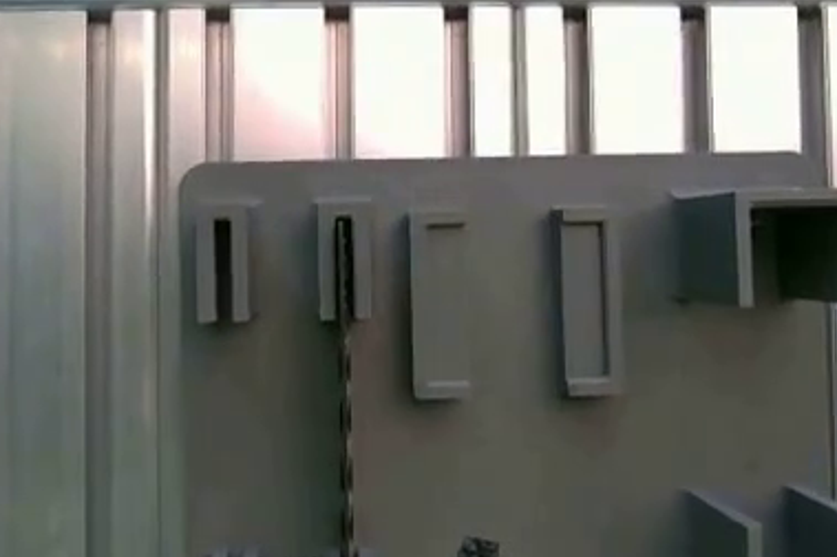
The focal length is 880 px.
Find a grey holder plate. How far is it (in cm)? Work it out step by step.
Position in the image: (546, 392)
Edge pixels: (188, 448), (830, 436)
Size in pixels = √((830 - 188)² + (448 - 436)²) = 642 px
Actual size ≈ 20.6 cm
Depth = focal length × actual size / size in pixels = 880 × 20.6 / 642 = 28.2 cm
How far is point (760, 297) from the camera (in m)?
0.280
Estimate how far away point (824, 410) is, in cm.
27.9
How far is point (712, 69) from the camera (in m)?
0.288
